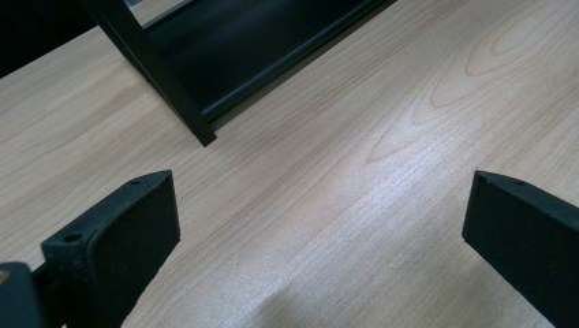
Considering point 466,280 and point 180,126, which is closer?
point 466,280

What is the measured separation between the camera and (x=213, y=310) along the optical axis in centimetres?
15.6

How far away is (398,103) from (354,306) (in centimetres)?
14.3

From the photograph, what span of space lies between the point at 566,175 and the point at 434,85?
0.097 meters

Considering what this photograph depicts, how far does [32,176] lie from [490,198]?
35.8 centimetres

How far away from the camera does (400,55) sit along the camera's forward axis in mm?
247

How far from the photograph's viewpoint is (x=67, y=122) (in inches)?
12.89

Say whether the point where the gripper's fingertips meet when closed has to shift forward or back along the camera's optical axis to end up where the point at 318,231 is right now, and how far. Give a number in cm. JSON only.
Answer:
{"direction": "forward", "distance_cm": 5.6}

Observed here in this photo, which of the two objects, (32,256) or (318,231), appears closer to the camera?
(318,231)

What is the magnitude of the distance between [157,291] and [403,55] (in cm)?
25.0

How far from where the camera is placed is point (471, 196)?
0.092 m

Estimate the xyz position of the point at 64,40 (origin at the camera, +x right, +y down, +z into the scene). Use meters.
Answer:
(-1.205, -0.668, 1.585)

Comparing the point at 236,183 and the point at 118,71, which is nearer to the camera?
the point at 236,183

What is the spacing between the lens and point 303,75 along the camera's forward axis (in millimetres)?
263

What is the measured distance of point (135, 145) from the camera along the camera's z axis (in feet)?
0.869

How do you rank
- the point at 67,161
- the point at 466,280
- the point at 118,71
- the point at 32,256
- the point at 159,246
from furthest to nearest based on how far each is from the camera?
the point at 118,71
the point at 67,161
the point at 32,256
the point at 466,280
the point at 159,246

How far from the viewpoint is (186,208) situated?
0.672 ft

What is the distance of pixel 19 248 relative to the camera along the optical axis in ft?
0.731

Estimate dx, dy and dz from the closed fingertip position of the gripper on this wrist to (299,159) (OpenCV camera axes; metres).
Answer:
(-0.002, -0.010, 0.093)

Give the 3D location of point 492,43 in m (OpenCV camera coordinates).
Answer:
(0.158, -0.094, 0.227)

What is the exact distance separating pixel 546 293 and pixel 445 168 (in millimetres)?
112

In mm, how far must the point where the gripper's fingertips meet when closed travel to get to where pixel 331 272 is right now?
65

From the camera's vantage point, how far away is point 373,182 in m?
0.179

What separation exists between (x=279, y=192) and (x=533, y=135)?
15.4 centimetres

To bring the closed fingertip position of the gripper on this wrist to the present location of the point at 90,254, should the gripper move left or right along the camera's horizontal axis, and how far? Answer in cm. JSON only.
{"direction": "left", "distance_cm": 4.9}

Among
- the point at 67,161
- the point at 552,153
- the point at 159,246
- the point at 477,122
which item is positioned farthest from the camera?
the point at 67,161

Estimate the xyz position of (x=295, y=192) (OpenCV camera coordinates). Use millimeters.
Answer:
(5, 18, 190)
